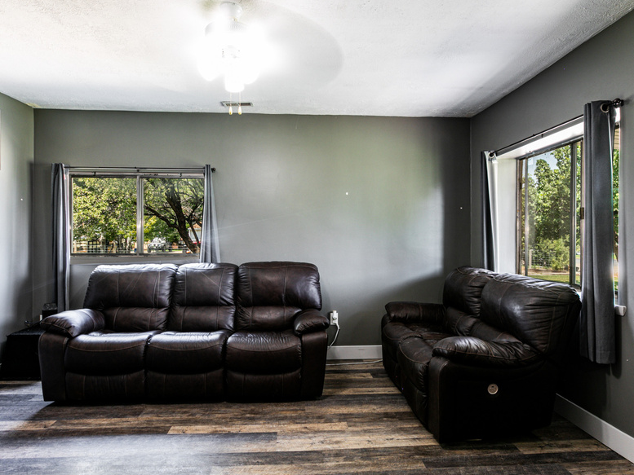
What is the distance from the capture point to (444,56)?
2855 mm

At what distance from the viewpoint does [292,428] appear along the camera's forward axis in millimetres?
2584

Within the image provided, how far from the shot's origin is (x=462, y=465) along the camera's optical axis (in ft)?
6.97

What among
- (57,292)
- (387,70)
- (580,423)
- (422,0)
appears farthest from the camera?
(57,292)

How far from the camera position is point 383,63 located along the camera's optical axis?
9.74 feet

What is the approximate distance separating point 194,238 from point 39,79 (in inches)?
74.0

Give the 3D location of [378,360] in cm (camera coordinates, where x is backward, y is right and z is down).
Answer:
(-413, 67, 134)

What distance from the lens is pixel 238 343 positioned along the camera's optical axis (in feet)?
9.97

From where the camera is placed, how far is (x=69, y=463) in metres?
2.16

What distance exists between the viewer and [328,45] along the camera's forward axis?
269cm

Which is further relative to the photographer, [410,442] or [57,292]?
[57,292]

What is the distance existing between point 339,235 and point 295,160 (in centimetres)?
94

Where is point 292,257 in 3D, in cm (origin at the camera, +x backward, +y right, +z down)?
(-420, -27, 23)

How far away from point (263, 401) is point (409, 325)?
58.6 inches

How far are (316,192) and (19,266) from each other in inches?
121

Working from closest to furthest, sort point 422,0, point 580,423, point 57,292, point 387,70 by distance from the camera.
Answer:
point 422,0, point 580,423, point 387,70, point 57,292

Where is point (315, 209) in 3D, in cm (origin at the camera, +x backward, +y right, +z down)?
(-422, -2, -30)

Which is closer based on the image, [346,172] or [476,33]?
[476,33]

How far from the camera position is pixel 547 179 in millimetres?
3365

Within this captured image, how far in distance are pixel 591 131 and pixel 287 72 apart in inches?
85.7

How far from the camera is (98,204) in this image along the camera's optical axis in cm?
410

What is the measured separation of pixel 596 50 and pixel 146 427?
12.8 feet

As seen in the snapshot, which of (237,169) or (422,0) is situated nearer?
(422,0)
